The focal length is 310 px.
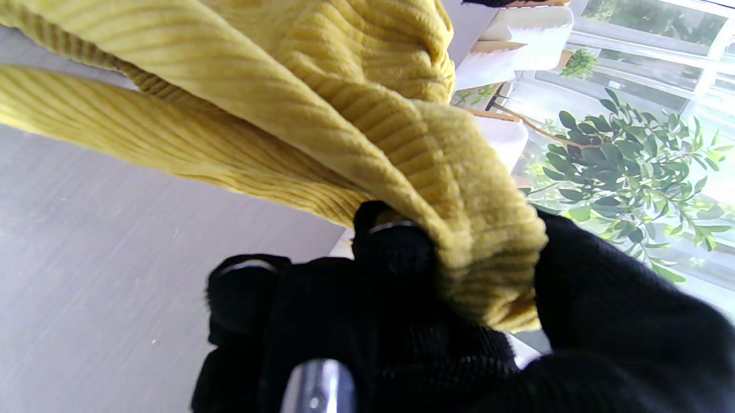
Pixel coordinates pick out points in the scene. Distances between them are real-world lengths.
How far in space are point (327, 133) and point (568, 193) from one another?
0.556m

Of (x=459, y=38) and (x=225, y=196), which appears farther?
(x=459, y=38)

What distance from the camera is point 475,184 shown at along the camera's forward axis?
81mm

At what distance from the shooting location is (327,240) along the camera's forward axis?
545 mm

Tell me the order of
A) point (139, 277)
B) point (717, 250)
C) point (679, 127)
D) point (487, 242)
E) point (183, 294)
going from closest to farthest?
1. point (487, 242)
2. point (139, 277)
3. point (183, 294)
4. point (717, 250)
5. point (679, 127)

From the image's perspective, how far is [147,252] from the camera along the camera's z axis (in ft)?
0.860

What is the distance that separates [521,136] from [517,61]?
0.201m

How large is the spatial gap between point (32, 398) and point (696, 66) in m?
1.020

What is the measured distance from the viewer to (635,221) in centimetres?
48.9

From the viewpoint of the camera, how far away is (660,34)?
0.624 metres

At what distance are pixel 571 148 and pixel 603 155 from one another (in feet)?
0.167

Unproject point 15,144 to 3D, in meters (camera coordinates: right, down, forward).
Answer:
(-0.193, -0.031, 0.164)

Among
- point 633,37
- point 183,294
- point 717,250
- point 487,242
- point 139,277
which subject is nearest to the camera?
point 487,242

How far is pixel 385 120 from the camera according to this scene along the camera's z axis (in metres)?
0.088

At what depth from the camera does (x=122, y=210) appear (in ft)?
0.750

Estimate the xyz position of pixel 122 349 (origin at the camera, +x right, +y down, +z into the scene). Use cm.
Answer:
(-23.3, 13.4, 28.6)

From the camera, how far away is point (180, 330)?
33.8cm

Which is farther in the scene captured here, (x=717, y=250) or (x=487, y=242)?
(x=717, y=250)

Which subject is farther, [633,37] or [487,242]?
[633,37]

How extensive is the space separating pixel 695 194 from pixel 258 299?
67.9 cm

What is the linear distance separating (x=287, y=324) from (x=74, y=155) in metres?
0.220

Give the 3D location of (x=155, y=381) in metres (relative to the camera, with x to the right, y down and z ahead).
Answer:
(-0.244, 0.199, 0.345)

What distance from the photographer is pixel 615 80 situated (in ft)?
1.952
